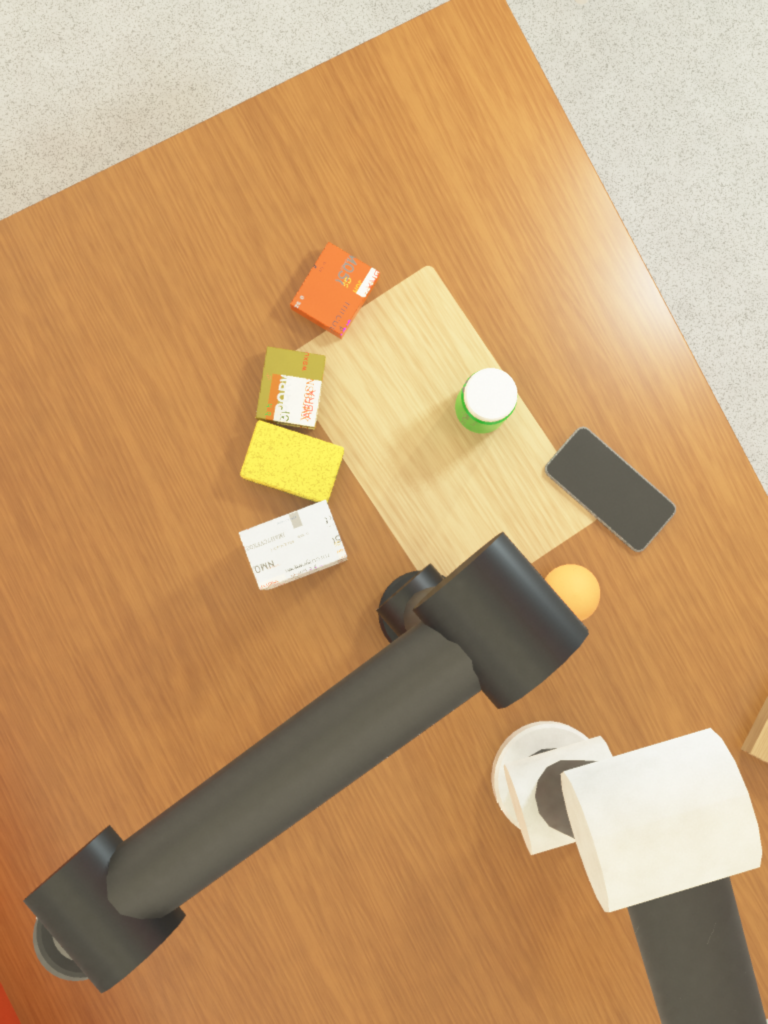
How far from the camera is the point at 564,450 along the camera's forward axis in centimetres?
148.6

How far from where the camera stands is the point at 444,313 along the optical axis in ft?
4.92

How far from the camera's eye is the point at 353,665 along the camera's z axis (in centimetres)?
147.2

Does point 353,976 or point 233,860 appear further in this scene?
point 353,976

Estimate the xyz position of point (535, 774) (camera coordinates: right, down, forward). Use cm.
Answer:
(15.6, 27.1, 130.9)

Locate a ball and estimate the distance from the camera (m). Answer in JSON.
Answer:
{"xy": [576, 588], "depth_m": 1.419}

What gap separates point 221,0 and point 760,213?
1050mm

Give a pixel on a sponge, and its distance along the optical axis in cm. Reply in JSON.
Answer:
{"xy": [292, 462], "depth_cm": 145.1}

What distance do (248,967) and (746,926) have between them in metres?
0.57

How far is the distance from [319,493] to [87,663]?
1.090 feet

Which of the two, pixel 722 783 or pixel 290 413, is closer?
pixel 722 783

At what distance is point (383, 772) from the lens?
4.810ft

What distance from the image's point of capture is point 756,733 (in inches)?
57.35

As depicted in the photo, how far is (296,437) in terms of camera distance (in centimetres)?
145.2

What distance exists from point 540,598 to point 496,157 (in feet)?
2.88

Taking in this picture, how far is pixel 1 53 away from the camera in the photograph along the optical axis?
2283 mm

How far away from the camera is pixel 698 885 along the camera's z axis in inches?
33.49

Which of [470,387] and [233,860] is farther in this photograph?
[470,387]

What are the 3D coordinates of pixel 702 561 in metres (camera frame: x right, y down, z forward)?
(0.374, 0.058, 1.491)
